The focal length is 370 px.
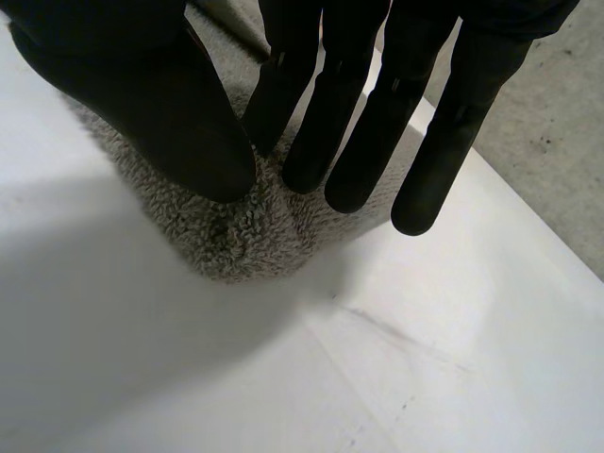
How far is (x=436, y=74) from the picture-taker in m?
0.599

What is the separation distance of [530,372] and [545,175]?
42.5 centimetres

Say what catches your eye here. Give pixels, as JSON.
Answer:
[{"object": "towel", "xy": [250, 232]}]

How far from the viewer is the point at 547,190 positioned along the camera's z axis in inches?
21.38

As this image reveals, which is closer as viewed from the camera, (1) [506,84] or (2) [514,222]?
(2) [514,222]

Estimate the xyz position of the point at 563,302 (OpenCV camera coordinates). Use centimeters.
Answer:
(24.5, 7.3, 34.0)

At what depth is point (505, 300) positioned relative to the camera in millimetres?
253

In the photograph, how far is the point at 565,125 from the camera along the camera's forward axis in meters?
0.515

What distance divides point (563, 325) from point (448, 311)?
0.555 ft

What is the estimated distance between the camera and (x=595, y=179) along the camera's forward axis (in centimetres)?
50.8

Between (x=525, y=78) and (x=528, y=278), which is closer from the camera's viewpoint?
(x=528, y=278)

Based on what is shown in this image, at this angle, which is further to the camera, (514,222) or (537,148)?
(537,148)

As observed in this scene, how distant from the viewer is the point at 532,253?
38.3 cm

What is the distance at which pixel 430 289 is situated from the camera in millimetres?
204

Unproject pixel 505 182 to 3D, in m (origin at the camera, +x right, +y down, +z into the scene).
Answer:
(0.314, -0.062, 0.562)

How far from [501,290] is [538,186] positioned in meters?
0.377

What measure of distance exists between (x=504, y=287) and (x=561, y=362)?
59 mm

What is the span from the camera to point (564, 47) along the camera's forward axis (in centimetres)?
49.8
